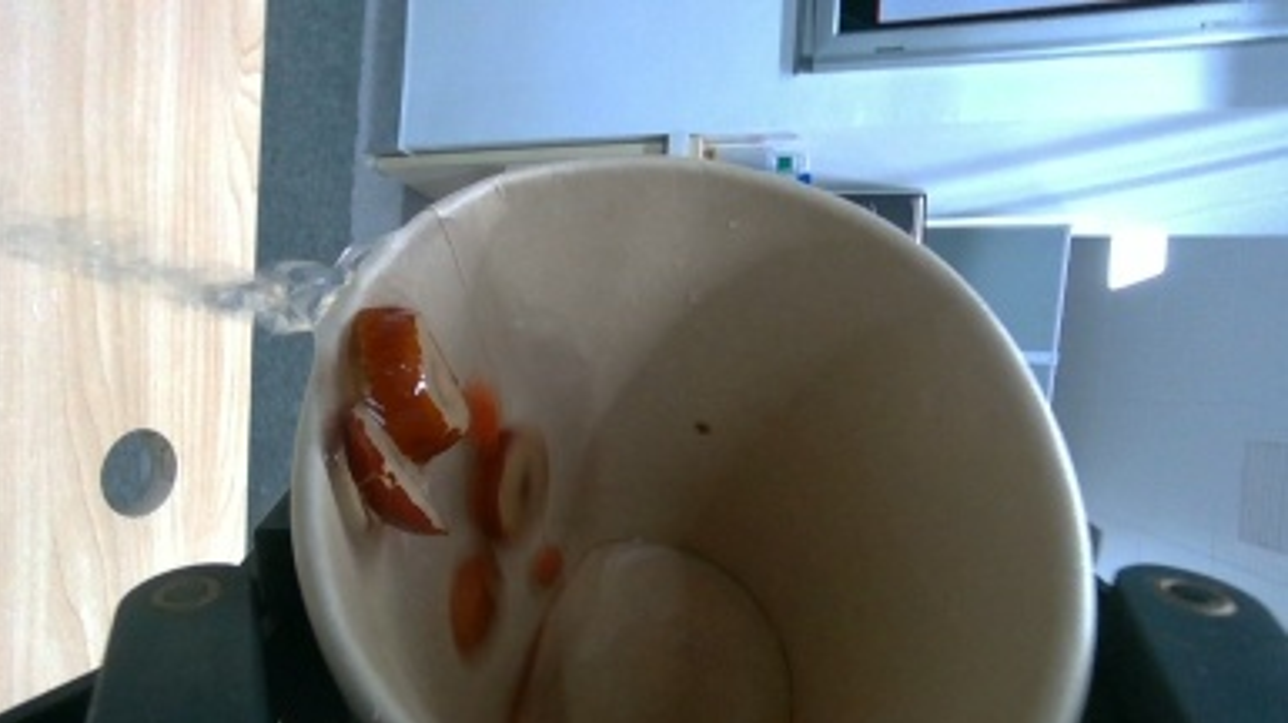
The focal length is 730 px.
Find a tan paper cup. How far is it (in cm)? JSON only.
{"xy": [801, 637], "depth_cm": 12.8}
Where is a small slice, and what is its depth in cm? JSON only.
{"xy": [393, 376], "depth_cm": 8.0}
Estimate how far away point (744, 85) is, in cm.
137.0
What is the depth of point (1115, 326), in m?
2.036
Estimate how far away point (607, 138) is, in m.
1.458
